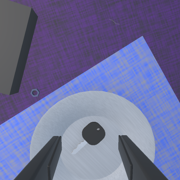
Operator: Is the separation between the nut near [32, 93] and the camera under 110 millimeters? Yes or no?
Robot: no
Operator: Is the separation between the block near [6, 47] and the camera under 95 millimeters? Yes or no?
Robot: no
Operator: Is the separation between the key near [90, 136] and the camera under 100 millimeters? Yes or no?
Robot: no
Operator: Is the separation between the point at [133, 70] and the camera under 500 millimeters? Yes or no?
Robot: yes
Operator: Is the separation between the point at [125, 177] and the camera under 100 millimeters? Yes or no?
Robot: no
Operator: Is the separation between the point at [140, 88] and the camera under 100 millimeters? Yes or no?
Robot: no
